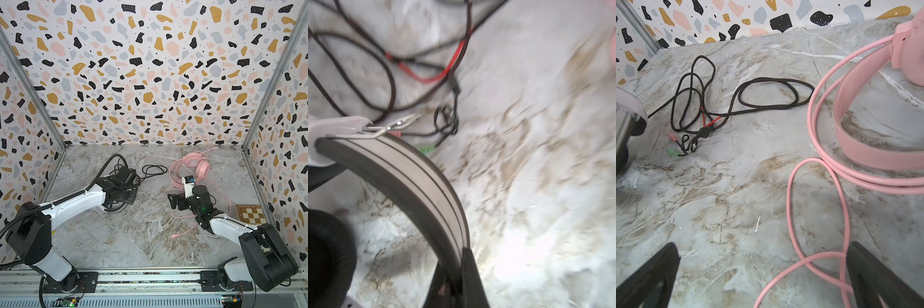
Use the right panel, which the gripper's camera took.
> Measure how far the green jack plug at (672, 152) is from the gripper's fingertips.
27.6 cm
